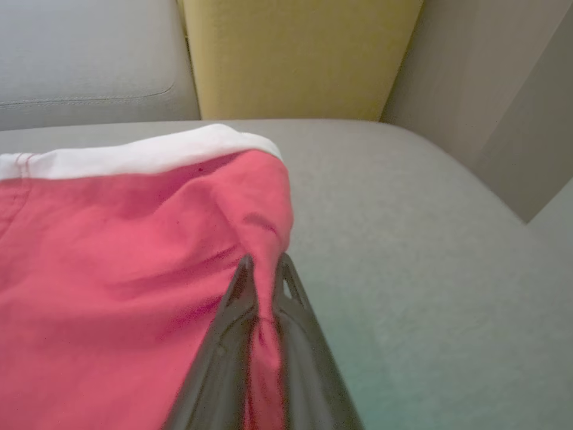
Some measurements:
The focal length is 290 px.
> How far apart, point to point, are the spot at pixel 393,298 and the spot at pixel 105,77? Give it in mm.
Roughly 512 millimetres.
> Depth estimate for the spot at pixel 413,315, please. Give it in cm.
Roughly 18.4 centimetres.
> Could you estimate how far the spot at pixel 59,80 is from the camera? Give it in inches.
Roughly 16.7 inches.
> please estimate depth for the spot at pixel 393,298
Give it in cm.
Roughly 19.1 centimetres.
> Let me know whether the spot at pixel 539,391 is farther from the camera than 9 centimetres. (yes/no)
Yes.
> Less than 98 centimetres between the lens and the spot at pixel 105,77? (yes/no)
Yes.
